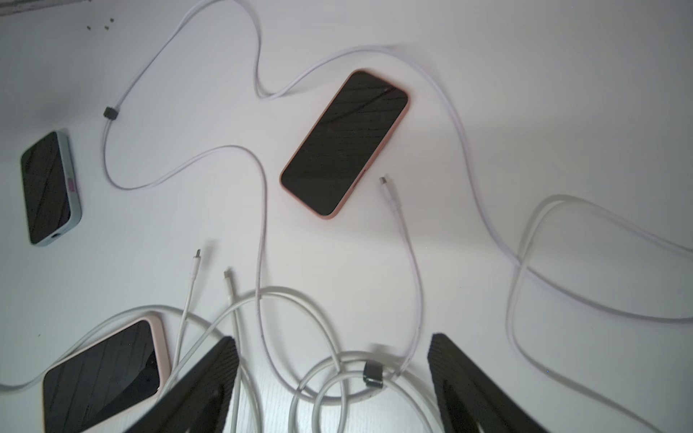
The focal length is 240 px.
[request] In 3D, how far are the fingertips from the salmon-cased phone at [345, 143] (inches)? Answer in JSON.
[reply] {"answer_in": 8.0}
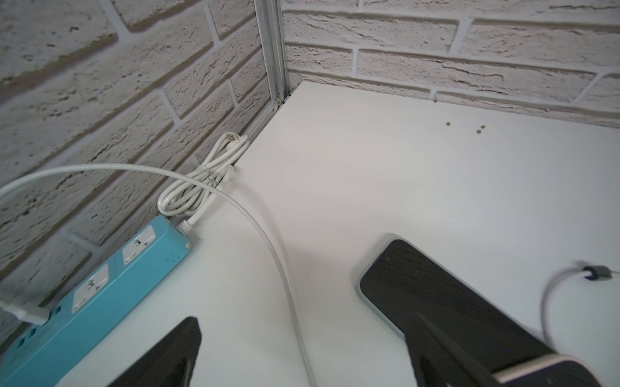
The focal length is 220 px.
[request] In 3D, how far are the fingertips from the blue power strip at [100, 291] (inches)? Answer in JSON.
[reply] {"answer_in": 8.3}
